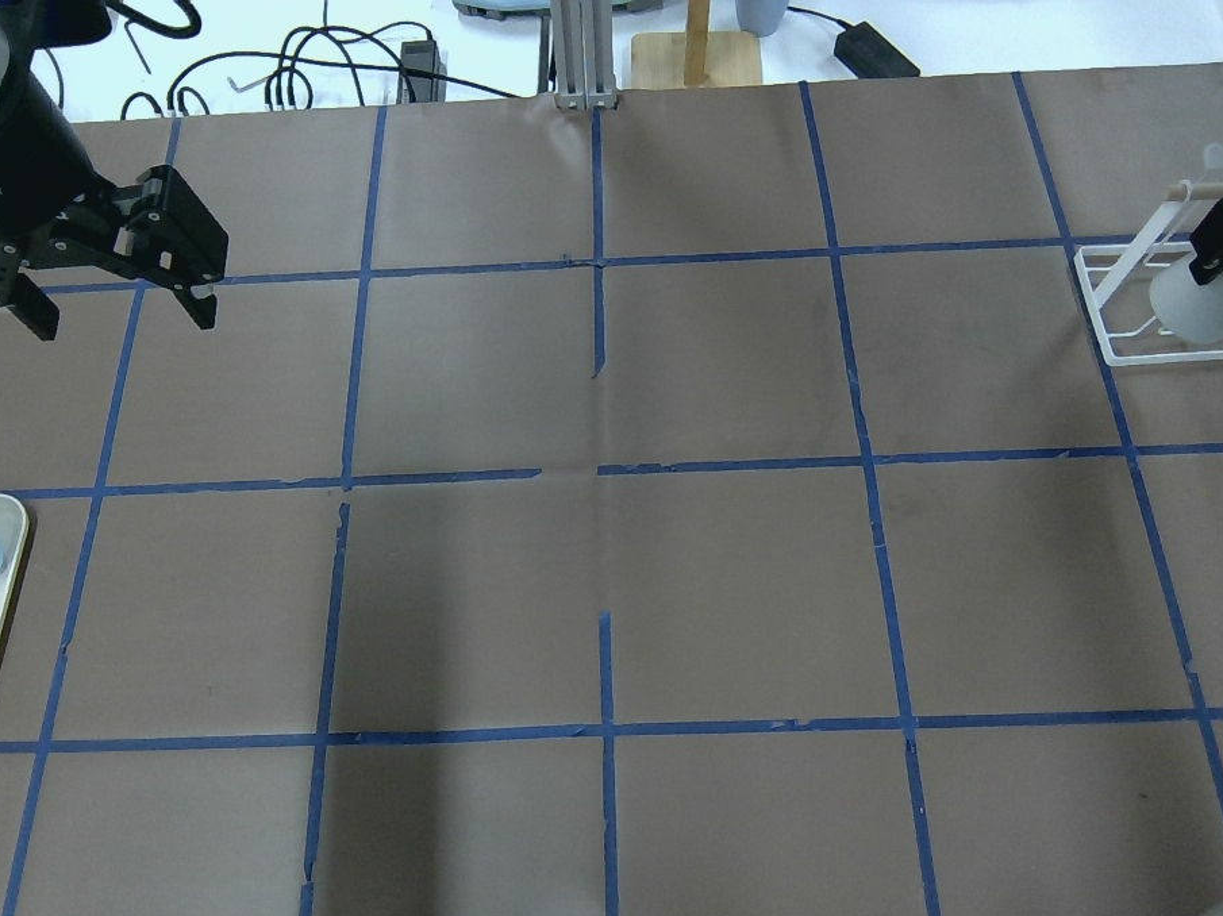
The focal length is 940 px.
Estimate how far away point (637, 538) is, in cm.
85.5
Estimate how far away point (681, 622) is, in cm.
82.3
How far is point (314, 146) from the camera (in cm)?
107.2
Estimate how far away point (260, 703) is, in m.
0.808
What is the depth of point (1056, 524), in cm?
83.5
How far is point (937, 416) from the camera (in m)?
0.889
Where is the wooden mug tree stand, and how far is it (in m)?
(696, 56), 1.142 m
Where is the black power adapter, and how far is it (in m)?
(862, 49), 1.164 m
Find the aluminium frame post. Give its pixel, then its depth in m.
(583, 30), 0.972 m
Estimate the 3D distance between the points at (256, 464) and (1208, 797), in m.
0.863
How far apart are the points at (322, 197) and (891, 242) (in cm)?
61.1
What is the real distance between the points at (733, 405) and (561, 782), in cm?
38.2
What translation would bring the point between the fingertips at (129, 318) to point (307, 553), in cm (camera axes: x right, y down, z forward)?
0.6, 15.8, 32.9
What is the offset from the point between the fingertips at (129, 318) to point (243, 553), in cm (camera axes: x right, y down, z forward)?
-5.3, 15.8, 33.2
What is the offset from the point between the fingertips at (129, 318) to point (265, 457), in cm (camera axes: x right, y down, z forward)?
-4.6, 6.8, 37.0
